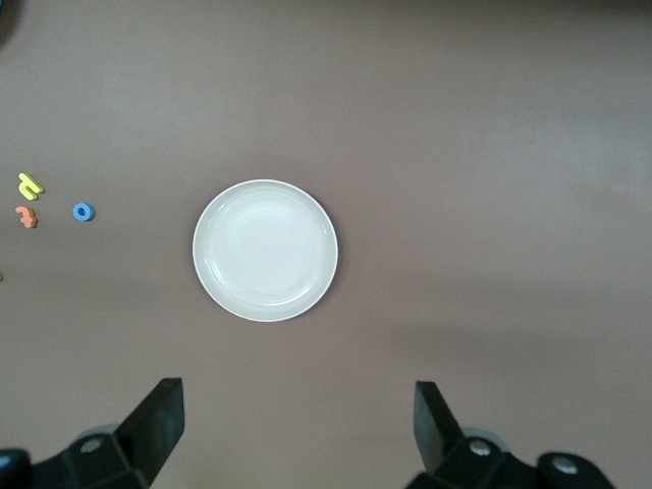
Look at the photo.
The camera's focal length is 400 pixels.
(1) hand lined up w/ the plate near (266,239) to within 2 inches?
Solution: no
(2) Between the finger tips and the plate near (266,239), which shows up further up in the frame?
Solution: The plate near (266,239).
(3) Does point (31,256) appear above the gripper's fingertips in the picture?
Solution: Yes.
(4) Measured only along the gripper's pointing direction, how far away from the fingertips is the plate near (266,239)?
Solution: About 39.6 centimetres.
